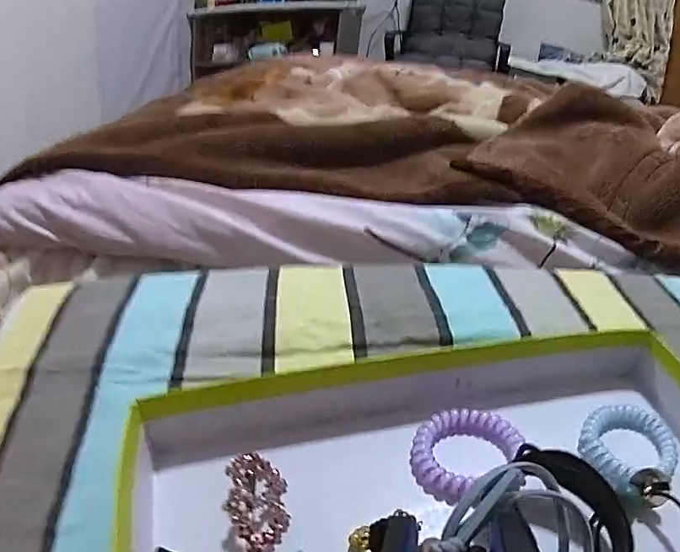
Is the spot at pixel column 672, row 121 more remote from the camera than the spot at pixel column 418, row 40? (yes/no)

no

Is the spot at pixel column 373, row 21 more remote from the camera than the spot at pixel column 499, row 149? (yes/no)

yes

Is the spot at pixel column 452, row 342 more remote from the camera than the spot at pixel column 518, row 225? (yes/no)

no

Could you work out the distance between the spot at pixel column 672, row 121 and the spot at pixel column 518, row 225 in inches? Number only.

23.5

